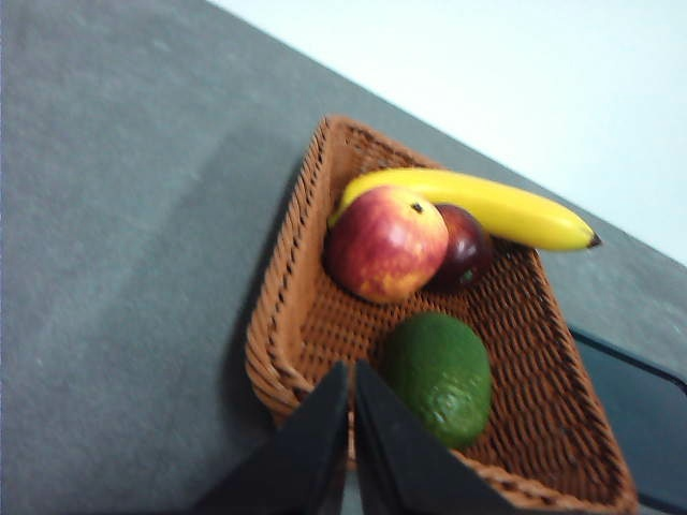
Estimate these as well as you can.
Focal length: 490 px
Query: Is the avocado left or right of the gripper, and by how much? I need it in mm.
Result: Right 41 mm
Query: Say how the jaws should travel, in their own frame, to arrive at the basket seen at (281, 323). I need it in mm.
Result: Left 29 mm, then down 20 mm, then forward 66 mm
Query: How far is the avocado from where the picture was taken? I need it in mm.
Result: Approx. 233 mm
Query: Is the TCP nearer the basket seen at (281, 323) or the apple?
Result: The basket
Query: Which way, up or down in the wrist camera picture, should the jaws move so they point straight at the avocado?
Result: Down
